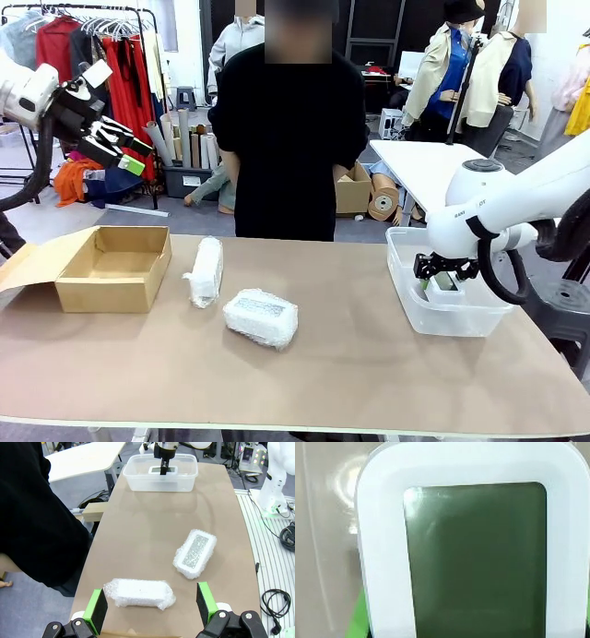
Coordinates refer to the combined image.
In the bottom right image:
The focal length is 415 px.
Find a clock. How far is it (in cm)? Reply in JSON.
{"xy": [474, 575], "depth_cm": 10.9}
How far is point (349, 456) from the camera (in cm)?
17.2
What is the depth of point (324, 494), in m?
0.174
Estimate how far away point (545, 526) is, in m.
0.107
